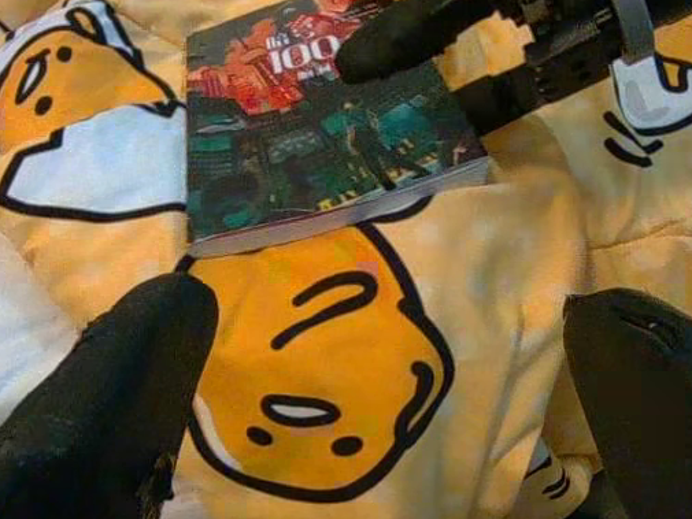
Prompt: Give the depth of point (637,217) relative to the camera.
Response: 12.3 inches

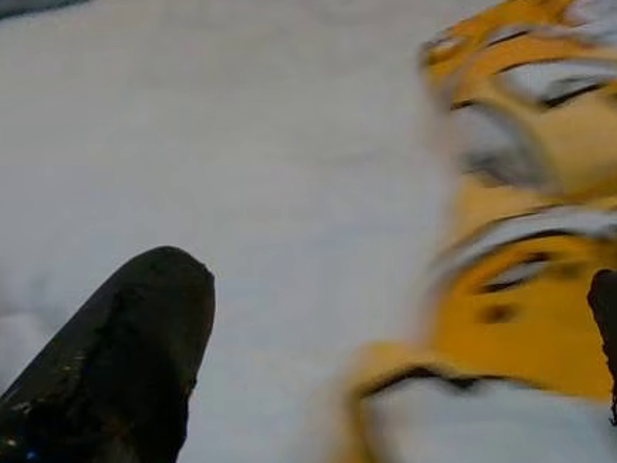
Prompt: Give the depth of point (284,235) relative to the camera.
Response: 15.3 inches

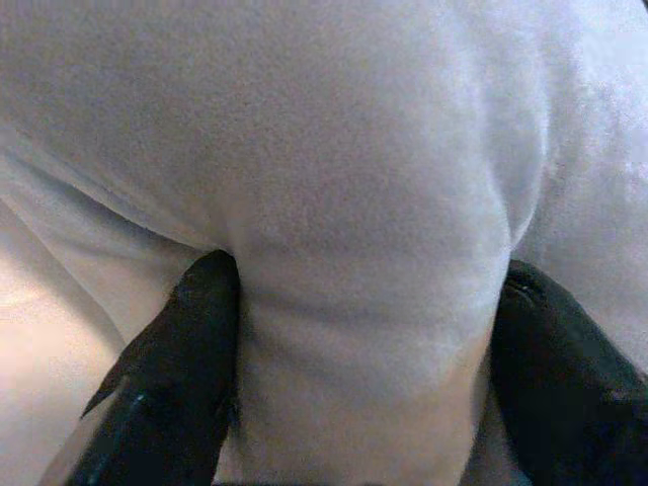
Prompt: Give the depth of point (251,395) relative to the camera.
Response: 3.1 inches

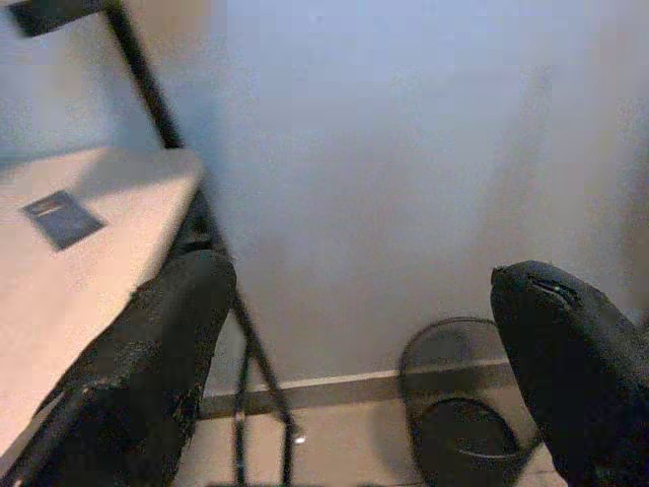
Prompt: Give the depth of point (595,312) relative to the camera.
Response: 2.8 inches

